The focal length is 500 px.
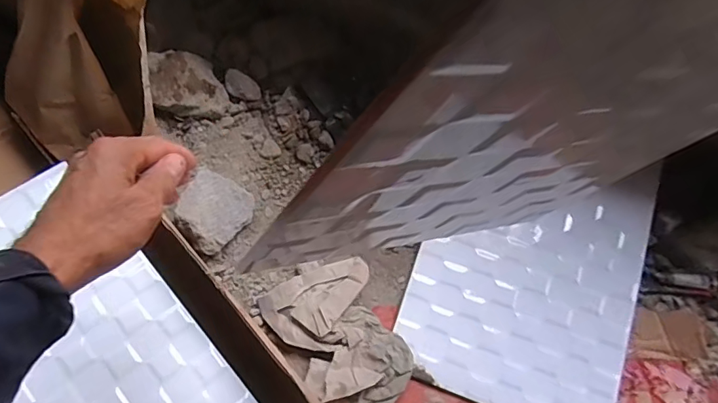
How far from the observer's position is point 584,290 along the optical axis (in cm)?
64.6

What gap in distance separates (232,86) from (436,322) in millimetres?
410

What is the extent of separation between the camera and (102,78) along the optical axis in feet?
1.707

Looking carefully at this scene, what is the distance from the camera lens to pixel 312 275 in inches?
23.62

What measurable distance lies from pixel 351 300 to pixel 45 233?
1.262 ft

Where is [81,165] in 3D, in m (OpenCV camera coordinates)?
(-0.173, -0.023, 0.291)

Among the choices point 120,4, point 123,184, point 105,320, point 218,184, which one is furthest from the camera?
point 218,184

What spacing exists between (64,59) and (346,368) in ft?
1.484

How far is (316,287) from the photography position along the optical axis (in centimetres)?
59.3

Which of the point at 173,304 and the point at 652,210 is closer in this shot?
the point at 173,304

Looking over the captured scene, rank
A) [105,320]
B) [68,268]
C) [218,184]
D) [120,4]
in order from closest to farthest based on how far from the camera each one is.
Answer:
[68,268] < [105,320] < [120,4] < [218,184]

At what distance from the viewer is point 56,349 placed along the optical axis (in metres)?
0.432

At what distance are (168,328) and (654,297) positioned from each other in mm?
589

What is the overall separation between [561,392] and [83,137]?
0.623 meters

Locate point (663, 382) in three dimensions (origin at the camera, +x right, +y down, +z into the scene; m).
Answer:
(0.338, 0.207, 0.633)

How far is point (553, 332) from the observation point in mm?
620

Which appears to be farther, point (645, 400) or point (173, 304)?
point (645, 400)

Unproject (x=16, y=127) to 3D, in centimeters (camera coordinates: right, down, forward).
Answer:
(-40.8, -9.0, 54.4)

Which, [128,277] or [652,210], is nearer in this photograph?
[128,277]

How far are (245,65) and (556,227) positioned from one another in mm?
456

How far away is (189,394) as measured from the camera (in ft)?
1.499

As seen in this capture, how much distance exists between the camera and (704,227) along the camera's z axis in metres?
0.698

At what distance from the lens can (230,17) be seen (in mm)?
723
